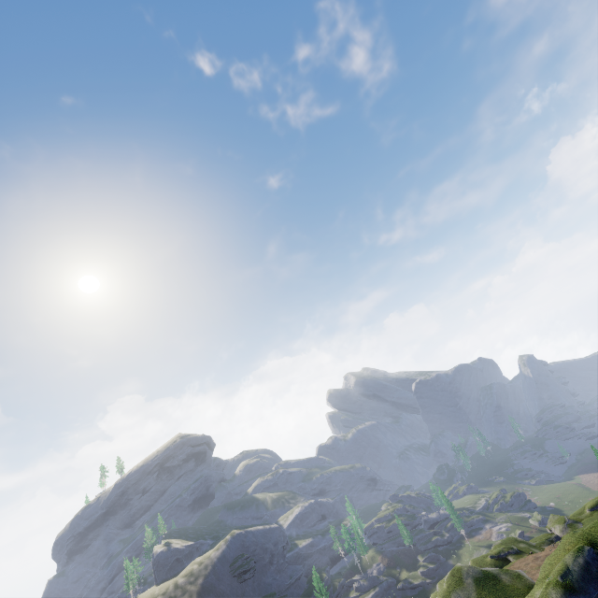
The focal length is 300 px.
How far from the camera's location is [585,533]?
25078 millimetres

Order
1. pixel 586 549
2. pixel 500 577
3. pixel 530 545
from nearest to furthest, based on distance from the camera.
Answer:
pixel 586 549, pixel 500 577, pixel 530 545

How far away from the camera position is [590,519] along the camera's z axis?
1861 inches

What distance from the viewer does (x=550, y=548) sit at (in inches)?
1702

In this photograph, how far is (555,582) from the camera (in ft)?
76.1

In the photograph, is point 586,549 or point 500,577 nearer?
point 586,549

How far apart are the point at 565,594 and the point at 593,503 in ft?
136

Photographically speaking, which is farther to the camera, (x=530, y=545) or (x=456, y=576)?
(x=530, y=545)

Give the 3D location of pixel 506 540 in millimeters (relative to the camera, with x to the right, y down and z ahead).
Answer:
(32723, 38018, 47062)

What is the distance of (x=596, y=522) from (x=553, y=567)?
5.27 meters

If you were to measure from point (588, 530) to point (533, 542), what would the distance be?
1215 inches

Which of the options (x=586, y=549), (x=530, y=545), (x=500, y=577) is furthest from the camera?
(x=530, y=545)

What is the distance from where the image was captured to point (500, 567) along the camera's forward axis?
1672 inches

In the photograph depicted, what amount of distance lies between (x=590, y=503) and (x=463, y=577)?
39.7 metres

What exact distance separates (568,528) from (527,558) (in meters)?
11.9

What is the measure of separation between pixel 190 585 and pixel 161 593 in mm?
7132

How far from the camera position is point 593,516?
4772 cm

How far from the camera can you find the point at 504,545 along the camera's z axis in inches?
1812

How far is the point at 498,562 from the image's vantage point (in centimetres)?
4316

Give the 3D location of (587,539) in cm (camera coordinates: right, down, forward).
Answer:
(2376, 1983, 2464)

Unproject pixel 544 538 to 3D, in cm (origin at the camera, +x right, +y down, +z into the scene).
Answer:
(3822, 3735, 4659)

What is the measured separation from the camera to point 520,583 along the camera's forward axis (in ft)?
89.3
